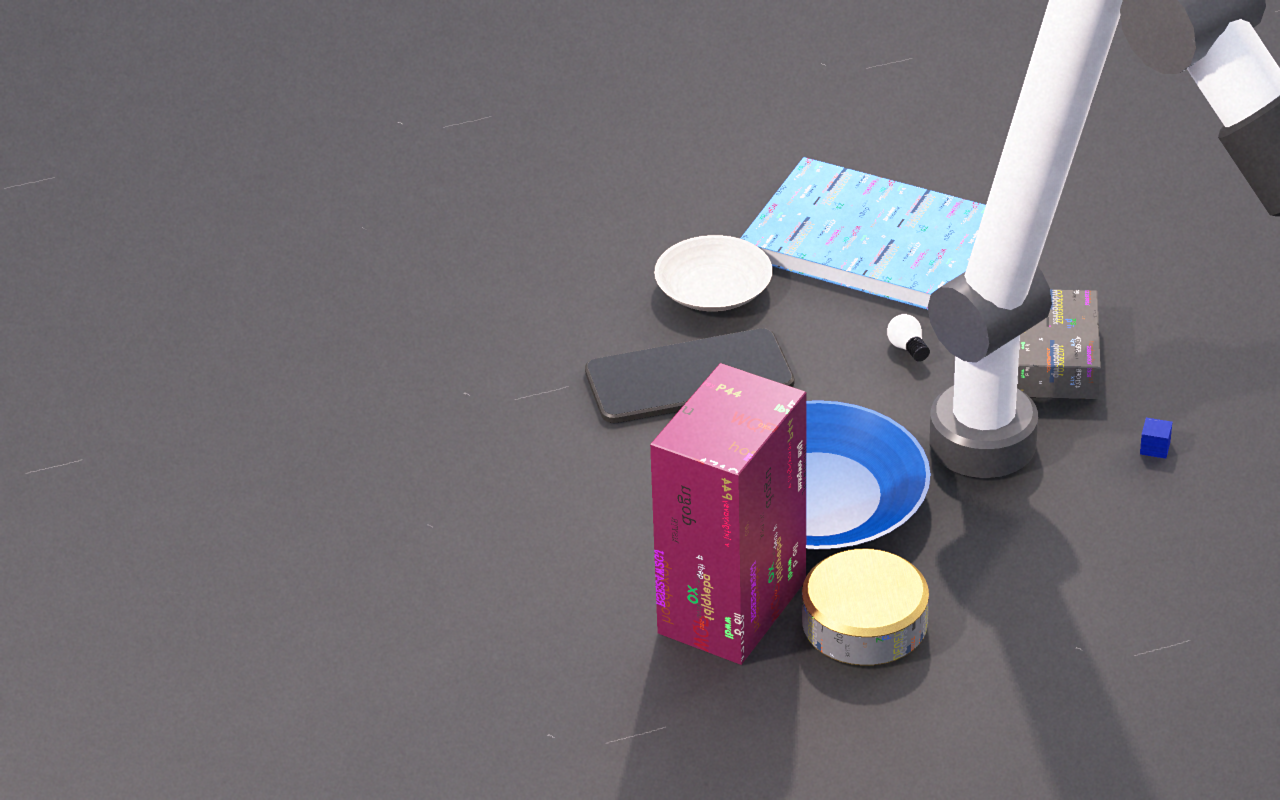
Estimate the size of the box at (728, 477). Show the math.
Real span ≈ 19.8 cm
Endpoints: (728, 366), (728, 659)
Span in the image = 659 - 366 = 293 px
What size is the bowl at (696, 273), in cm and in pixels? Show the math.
Real span ≈ 8.9 cm
Endpoints: (655, 273), (771, 273)
Span in the image = 771 - 655 = 116 px
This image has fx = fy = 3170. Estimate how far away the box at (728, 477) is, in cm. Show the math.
Depth = focal length × real span / span in the image = 3170 × 19.8 / 293 = 214.2 cm
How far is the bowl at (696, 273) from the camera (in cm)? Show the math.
Depth = focal length × real span / span in the image = 3170 × 8.9 / 116 = 243.2 cm
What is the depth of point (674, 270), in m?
2.444
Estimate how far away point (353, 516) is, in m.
2.251
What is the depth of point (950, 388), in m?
2.284
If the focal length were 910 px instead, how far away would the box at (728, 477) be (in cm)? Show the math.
Depth = focal length × real span / span in the image = 910 × 19.8 / 293 = 61.5 cm
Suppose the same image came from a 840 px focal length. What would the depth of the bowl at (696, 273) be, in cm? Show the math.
Depth = focal length × real span / span in the image = 840 × 8.9 / 116 = 64.4 cm
